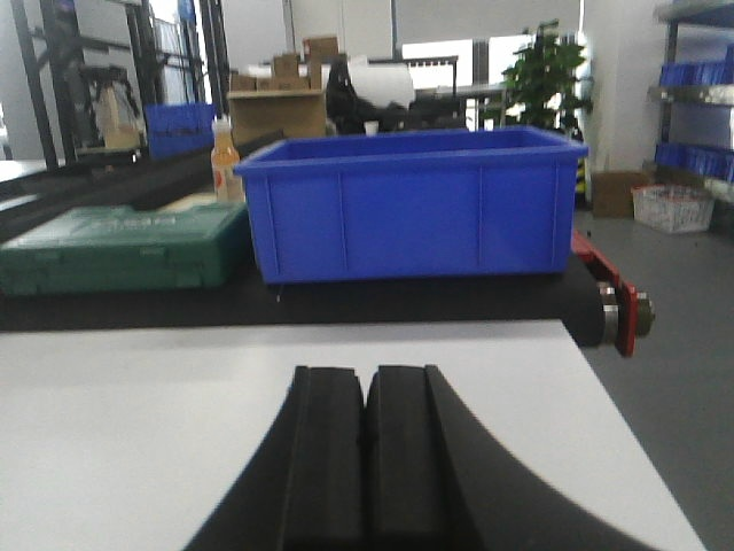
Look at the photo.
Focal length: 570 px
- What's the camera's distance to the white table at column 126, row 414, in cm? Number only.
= 59.8
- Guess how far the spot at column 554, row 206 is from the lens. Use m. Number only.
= 0.771
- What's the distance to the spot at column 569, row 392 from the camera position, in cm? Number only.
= 58.0
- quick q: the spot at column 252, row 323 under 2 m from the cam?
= Yes.
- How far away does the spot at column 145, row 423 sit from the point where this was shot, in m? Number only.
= 0.581
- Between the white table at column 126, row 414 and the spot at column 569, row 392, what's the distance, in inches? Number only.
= 18.0
